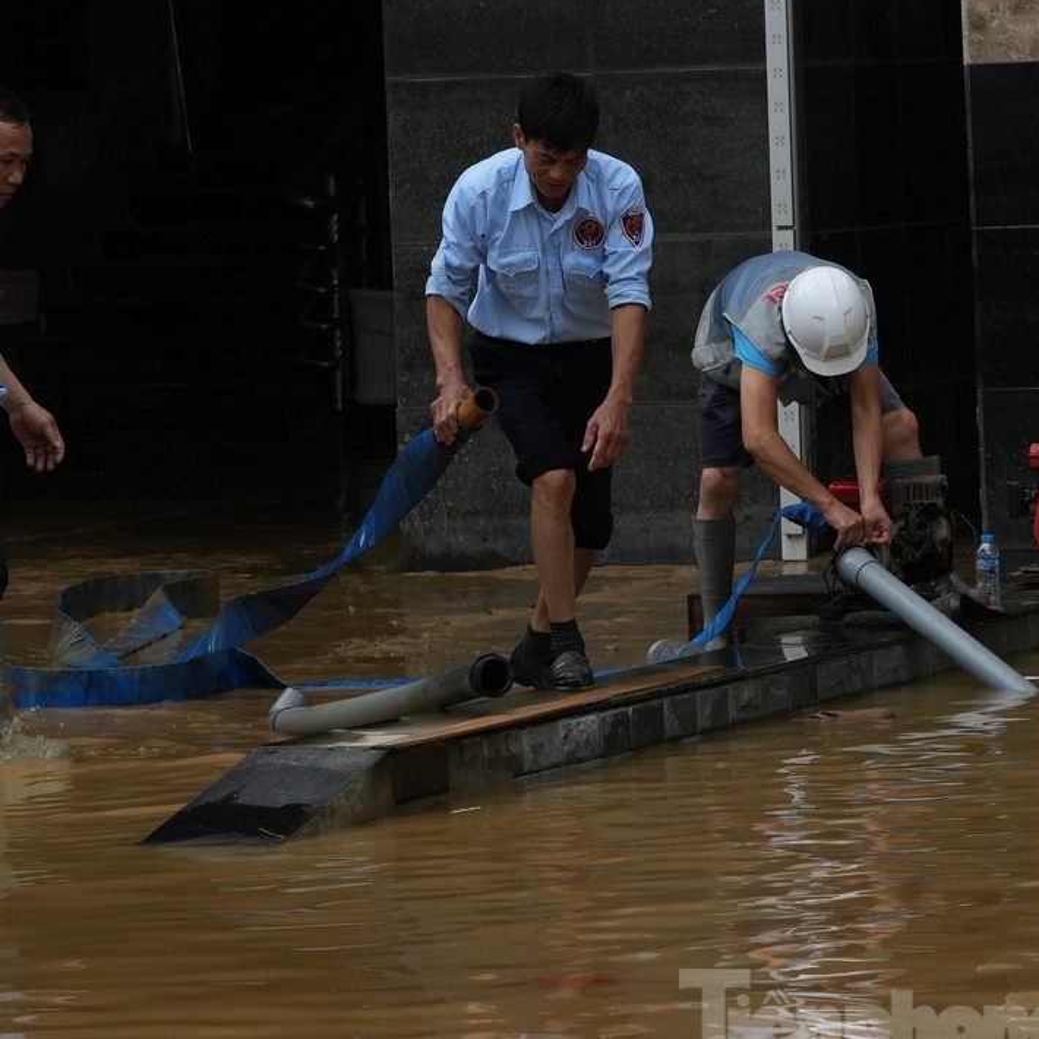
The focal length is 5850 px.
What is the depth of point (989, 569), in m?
19.80
